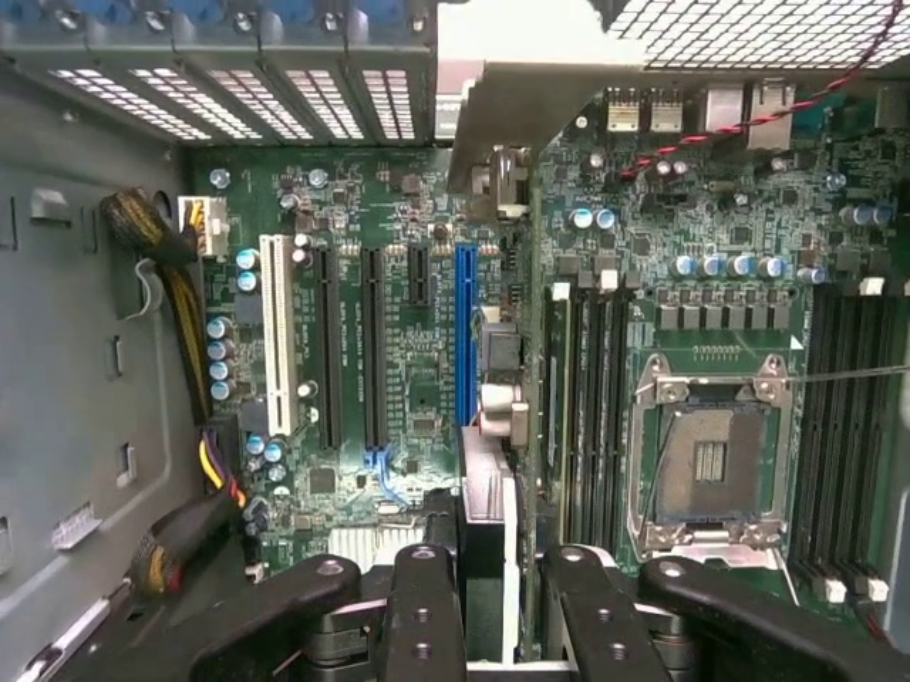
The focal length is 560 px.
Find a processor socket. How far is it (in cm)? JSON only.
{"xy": [704, 455], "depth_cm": 26.4}
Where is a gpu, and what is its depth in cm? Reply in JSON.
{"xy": [488, 499], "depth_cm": 12.1}
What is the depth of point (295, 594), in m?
0.093
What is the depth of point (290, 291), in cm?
24.3
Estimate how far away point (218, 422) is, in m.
0.240
